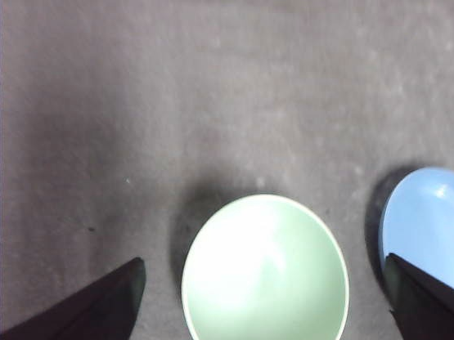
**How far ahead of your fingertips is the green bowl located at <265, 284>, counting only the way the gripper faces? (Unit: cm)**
17.4

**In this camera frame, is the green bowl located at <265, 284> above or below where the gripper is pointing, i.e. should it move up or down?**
down

